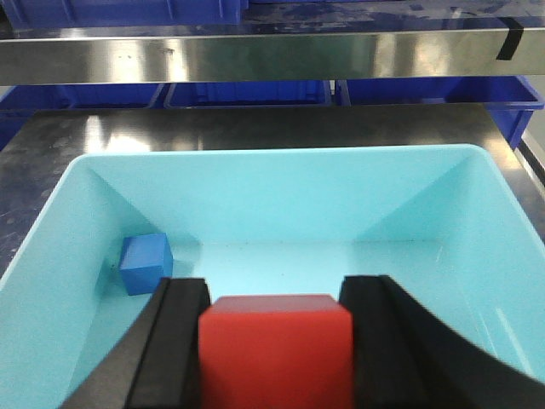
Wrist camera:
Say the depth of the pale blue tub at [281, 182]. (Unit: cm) I'd say 34.5 centimeters.
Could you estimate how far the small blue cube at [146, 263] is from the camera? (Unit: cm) The depth is 33.0 centimeters.
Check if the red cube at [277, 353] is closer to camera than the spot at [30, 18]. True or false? true
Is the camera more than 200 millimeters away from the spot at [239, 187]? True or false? true
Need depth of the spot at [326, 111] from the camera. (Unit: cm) I'd say 54.9 centimeters.
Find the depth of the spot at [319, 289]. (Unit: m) It's about 0.348 meters away.
